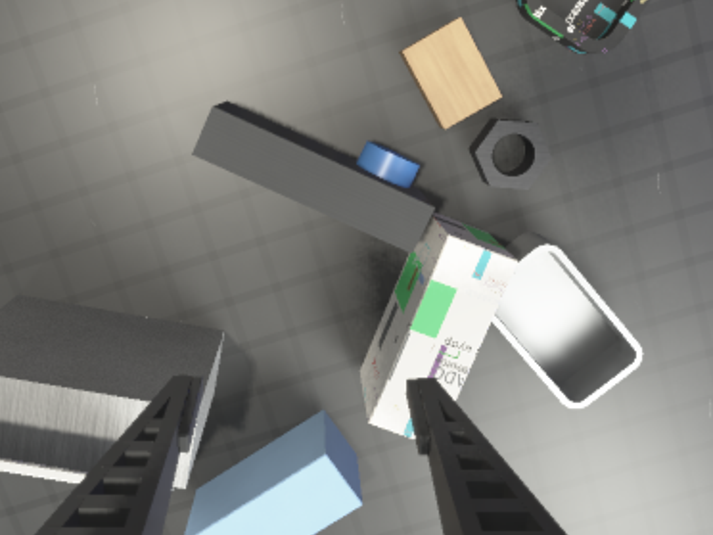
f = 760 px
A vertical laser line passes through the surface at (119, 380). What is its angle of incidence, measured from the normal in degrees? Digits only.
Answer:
90
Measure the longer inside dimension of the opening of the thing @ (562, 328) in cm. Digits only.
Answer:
8.9
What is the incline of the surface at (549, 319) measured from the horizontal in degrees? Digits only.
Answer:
0
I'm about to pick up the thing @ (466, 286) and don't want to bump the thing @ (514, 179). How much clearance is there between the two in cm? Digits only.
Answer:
2.8
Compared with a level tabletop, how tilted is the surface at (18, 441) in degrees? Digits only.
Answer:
0
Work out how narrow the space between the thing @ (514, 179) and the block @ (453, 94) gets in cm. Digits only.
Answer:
1.1
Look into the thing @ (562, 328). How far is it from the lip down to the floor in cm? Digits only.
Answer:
3.1
